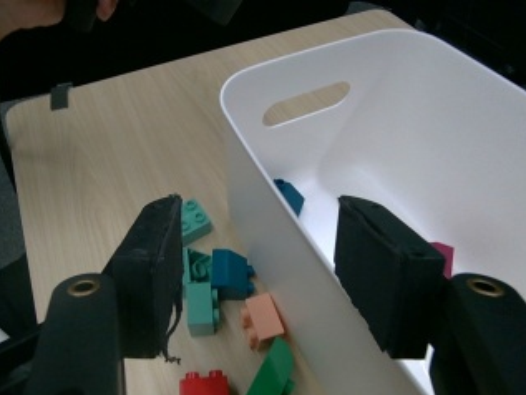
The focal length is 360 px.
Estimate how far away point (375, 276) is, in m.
0.077
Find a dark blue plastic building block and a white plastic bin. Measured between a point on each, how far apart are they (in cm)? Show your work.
Dark blue plastic building block: at (233, 271), depth ≈ 28.7 cm
White plastic bin: at (437, 143), depth ≈ 29.4 cm
Gap in the image plane ≈ 19.7 cm
Depth gap = 29.4 − 28.7 = 0.7 cm
Distance = √(gap in the image plane² + depth gap²) = √(19.7² + 0.7²) = 19.7 cm
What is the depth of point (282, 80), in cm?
26.3
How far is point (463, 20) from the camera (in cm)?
153.7
